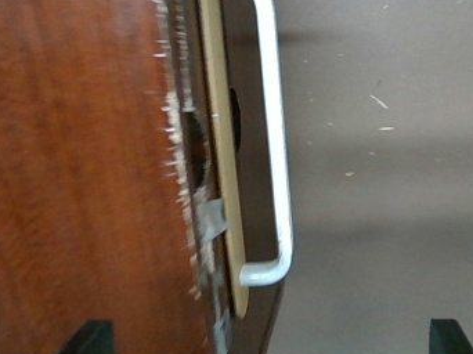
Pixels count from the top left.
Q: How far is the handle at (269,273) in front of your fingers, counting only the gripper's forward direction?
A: about 13 cm
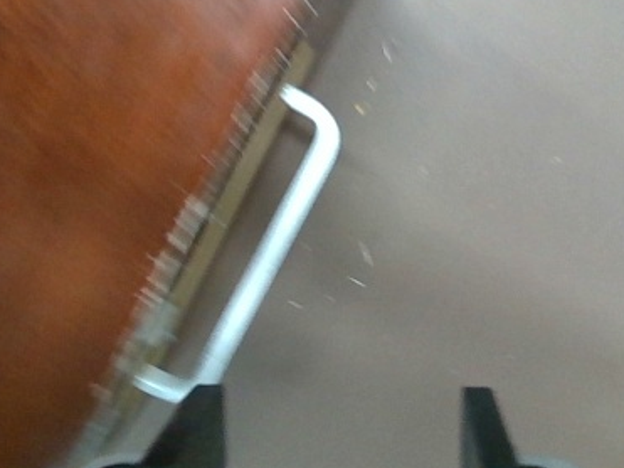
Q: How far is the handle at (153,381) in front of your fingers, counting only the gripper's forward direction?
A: about 15 cm
